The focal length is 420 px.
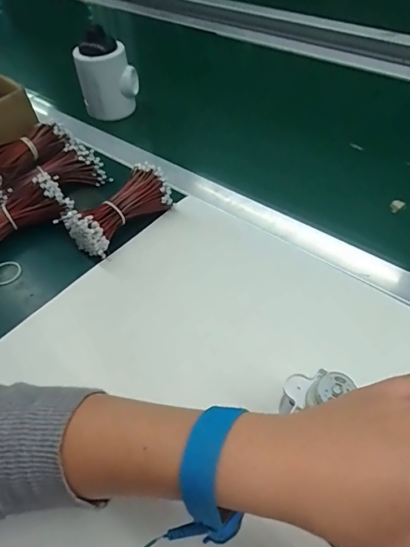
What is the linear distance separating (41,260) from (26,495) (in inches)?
11.12

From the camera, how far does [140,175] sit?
1.579ft

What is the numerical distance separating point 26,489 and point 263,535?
158 mm

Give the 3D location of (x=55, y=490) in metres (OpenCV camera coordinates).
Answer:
(-0.085, 0.123, 0.237)

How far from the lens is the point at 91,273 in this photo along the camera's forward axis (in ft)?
1.476

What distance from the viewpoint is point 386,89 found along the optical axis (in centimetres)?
74.4

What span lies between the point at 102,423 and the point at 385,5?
202.0 centimetres

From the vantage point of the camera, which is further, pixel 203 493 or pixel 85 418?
pixel 85 418

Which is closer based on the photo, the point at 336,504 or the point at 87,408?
the point at 336,504

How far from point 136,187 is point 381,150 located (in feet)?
1.849

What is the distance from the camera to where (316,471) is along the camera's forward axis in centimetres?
18.8

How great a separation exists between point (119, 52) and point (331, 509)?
0.643m

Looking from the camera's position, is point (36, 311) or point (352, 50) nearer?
point (36, 311)

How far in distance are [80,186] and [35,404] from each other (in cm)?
35.8

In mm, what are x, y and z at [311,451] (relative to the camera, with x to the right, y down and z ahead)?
(50, 83, 195)

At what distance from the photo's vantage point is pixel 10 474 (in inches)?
9.30

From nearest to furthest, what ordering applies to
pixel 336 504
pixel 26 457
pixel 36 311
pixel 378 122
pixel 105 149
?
1. pixel 336 504
2. pixel 26 457
3. pixel 36 311
4. pixel 105 149
5. pixel 378 122

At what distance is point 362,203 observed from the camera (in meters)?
0.899

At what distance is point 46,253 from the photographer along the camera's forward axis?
475 mm

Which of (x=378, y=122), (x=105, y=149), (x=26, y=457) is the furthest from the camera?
(x=378, y=122)

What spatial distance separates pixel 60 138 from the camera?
52.8 centimetres

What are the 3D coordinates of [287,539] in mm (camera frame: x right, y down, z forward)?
(56, 179, 280)

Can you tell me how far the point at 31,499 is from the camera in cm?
24.1
